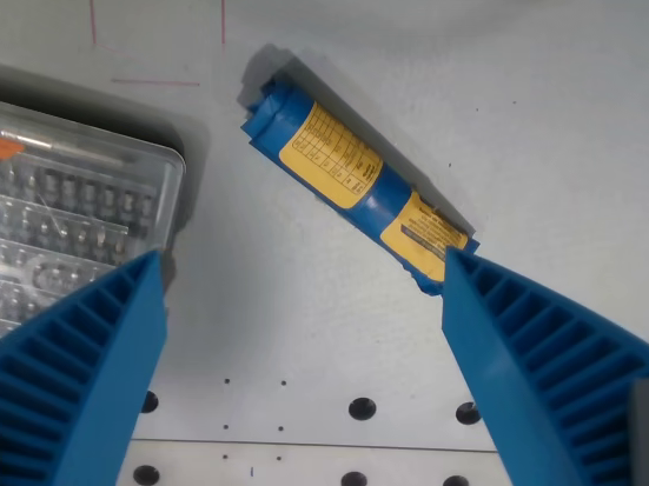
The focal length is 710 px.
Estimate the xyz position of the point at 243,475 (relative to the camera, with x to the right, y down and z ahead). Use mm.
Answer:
(-54, 156, 473)

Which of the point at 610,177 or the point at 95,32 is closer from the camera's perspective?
the point at 95,32

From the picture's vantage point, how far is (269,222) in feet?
1.331

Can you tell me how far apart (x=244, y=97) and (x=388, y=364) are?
185 millimetres

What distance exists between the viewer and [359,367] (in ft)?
1.455

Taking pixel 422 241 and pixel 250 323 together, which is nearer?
pixel 422 241

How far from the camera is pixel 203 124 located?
1.256ft

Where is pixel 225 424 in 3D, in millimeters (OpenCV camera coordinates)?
(-64, 117, 457)

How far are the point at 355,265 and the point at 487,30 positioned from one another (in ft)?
0.478

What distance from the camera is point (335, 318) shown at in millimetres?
430

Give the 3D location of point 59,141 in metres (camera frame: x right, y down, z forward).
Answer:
(-0.134, -0.051, 0.361)

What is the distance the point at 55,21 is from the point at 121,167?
78 mm

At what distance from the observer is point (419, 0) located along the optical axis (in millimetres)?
362

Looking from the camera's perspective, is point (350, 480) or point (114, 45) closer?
point (114, 45)

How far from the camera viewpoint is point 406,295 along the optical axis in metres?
0.426

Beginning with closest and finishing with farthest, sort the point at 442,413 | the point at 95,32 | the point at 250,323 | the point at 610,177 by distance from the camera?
the point at 95,32, the point at 610,177, the point at 250,323, the point at 442,413

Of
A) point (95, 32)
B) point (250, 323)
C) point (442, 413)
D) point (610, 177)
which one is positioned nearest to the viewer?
point (95, 32)

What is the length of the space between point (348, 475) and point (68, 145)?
27.6 cm

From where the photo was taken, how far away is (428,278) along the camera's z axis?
15.50 inches

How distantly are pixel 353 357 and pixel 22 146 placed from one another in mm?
223

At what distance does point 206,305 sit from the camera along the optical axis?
425 millimetres

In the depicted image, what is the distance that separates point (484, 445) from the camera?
469mm

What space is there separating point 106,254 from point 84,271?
0.016 m
